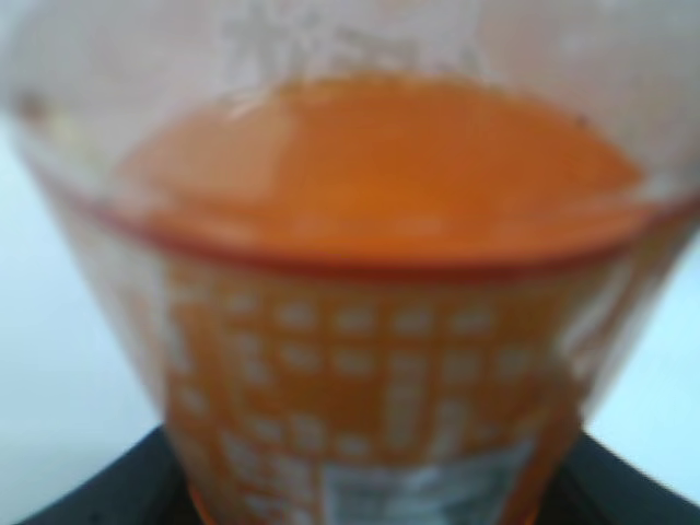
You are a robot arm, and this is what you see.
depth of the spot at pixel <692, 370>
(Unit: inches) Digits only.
7.6

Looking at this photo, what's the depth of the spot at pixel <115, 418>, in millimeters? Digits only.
184

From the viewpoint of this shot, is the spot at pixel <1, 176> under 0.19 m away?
No

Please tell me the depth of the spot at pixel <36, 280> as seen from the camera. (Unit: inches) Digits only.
9.2

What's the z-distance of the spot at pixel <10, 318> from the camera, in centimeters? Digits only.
21.8

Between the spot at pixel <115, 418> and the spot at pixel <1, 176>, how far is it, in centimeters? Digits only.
16.0

